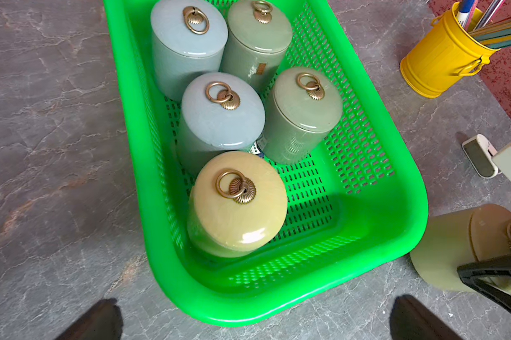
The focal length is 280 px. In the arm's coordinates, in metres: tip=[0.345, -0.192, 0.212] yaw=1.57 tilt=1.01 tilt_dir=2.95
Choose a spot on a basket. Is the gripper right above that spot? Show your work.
Basket: at (240, 312)
Going straight down, the gripper lands at: (208, 316)
Gap right in the image ≈ 0.022 m
Gap up in the image ≈ 0.002 m
Image right, in the arm's axes = (cos(yaw), sin(yaw)) = (cos(1.57), sin(1.57)) = (0.001, 1.000)
Image up, in the arm's axes = (-sin(yaw), cos(yaw)) = (-1.000, 0.001)
Move = gap right × image right + gap up × image up = 0.022 × (0.001, 1.000) + 0.002 × (-1.000, 0.001) = (-0.002, 0.022) m
New position = tip + move = (0.345, -0.192) + (-0.002, 0.022) = (0.343, -0.170) m
Length of the move = √((-0.002)² + 0.022²) = 0.022 m
Lined up (within 0.02 m)? 0.022 ≥ 0.02, so no
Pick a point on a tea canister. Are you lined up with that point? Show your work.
Tea canister: at (466, 245)
Going straight down, the gripper lands at: (208, 316)
Gap right in the image ≈ 0.250 m
Gap up in the image ≈ 0.055 m
Image right, in the arm's axes = (cos(yaw), sin(yaw)) = (cos(1.57), sin(1.57)) = (0.001, 1.000)
Image up, in the arm's axes = (-sin(yaw), cos(yaw)) = (-1.000, 0.001)
Move = gap right × image right + gap up × image up = 0.250 × (0.001, 1.000) + 0.055 × (-1.000, 0.001) = (-0.055, 0.250) m
New position = tip + move = (0.345, -0.192) + (-0.055, 0.250) = (0.290, 0.058) m
Length of the move = √((-0.055)² + 0.250²) = 0.256 m
Lined up (within 0.02 m)? 0.256 ≥ 0.02, so no
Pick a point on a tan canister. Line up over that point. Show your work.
Tan canister: at (237, 206)
Going straight down, the gripper lands at: (208, 316)
Gap right in the image ≈ 0.017 m
Gap up in the image ≈ 0.070 m
Image right, in the arm's axes = (cos(yaw), sin(yaw)) = (cos(1.57), sin(1.57)) = (0.001, 1.000)
Image up, in the arm's axes = (-sin(yaw), cos(yaw)) = (-1.000, 0.001)
Move = gap right × image right + gap up × image up = 0.017 × (0.001, 1.000) + 0.070 × (-1.000, 0.001) = (-0.070, 0.017) m
New position = tip + move = (0.345, -0.192) + (-0.070, 0.017) = (0.275, -0.175) m
Length of the move = √((-0.070)² + 0.017²) = 0.072 m
Already lined up (within 0.02 m)? 0.072 ≥ 0.02, so no
